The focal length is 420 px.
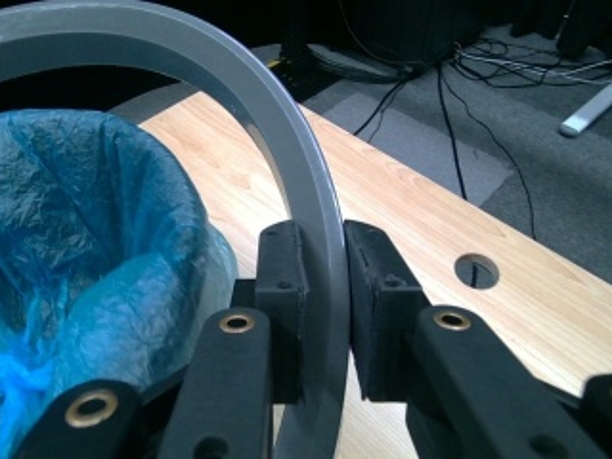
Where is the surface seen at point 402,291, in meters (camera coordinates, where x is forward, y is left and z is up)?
(0.076, -0.017, -0.011)

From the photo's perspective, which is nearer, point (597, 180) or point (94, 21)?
point (94, 21)

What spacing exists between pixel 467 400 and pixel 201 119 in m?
0.689

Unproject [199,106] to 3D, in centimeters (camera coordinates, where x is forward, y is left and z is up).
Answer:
(70.5, 18.3, 21.2)

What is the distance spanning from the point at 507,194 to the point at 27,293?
57.39 inches

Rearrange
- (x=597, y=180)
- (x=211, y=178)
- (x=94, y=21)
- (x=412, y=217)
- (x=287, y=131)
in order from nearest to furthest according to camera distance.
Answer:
(x=287, y=131) < (x=94, y=21) < (x=412, y=217) < (x=211, y=178) < (x=597, y=180)

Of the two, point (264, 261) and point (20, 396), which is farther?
point (20, 396)

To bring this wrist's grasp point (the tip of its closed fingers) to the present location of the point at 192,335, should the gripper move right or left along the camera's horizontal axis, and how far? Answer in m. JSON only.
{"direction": "left", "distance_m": 0.051}

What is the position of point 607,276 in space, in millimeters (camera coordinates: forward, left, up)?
(1232, -866, -135)

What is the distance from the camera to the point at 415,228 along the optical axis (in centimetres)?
53.1

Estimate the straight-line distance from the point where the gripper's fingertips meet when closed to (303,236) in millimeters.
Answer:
10

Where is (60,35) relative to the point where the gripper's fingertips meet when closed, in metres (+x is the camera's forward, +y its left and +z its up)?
(0.031, 0.091, 0.076)

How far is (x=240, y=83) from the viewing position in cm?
12.9

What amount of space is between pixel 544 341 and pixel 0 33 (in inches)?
19.50

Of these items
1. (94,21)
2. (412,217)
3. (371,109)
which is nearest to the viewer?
(94,21)

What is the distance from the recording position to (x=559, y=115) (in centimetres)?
166.9

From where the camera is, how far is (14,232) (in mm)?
260

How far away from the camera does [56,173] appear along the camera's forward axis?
26.4 cm

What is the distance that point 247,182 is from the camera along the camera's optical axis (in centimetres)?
59.1

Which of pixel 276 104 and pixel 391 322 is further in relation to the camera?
pixel 276 104

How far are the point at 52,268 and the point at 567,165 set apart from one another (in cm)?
166.5

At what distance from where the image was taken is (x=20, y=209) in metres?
0.258

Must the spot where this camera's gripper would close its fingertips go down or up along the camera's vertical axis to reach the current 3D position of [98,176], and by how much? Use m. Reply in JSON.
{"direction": "up", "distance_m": 0.041}

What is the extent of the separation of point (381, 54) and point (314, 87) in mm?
312

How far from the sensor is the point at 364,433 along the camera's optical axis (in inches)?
15.24

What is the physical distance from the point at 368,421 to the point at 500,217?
115.6 centimetres

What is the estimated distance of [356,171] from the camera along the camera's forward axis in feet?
1.954
